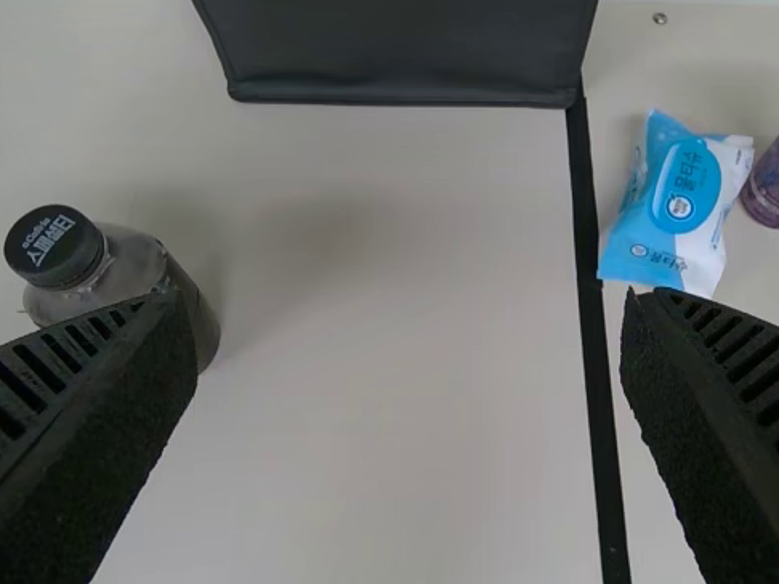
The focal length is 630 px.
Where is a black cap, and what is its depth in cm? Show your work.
Position in the image: (53, 247)
Edges: (20, 220), (87, 274)
Apparent span = √((87 - 20)² + (274 - 220)²) = 86 px
Real span ≈ 4.1 cm
Distance from the camera = focal length × real span / apparent span = 630 × 4.1 / 86 = 30.0 cm
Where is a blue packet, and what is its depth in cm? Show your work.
Position in the image: (665, 243)
Edges: (626, 193), (723, 221)
Apparent span = √((723 - 626)² + (221 - 193)²) = 101 px
Real span ≈ 7.2 cm
Distance from the camera = focal length × real span / apparent span = 630 × 7.2 / 101 = 44.9 cm
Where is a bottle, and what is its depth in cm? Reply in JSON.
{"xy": [82, 267], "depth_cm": 30.3}
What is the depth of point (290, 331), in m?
0.451
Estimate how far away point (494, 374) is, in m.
0.440
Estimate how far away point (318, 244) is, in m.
0.481
